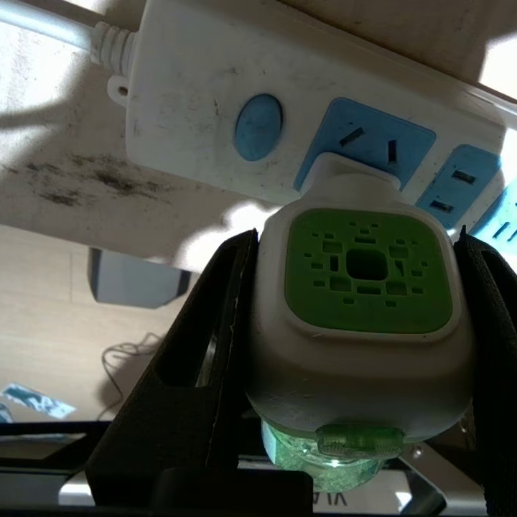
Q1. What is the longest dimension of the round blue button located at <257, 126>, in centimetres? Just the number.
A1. 2.1

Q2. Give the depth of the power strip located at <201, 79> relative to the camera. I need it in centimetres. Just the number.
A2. 13.0

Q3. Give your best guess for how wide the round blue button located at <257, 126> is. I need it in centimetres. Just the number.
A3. 1.4

